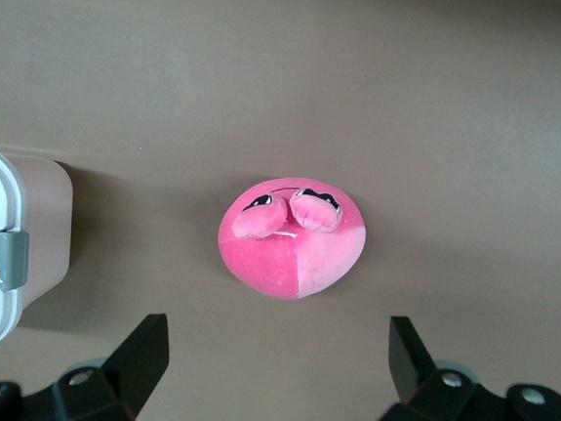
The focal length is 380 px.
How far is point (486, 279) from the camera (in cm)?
56.8
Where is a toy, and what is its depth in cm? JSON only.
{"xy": [293, 239], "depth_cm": 41.5}
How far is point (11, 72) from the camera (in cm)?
54.0
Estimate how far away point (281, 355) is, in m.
0.582
